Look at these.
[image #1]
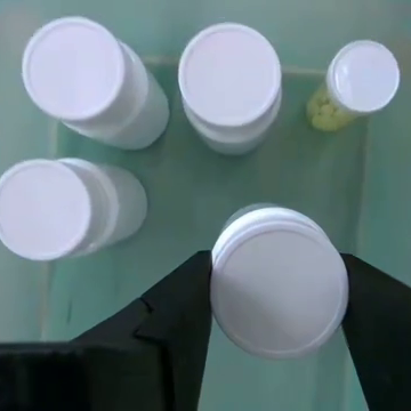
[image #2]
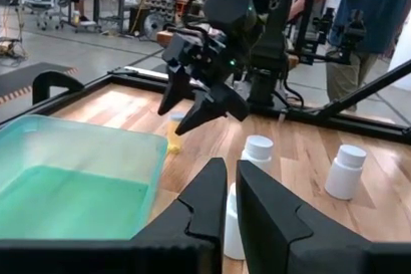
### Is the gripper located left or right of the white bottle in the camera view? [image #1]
right

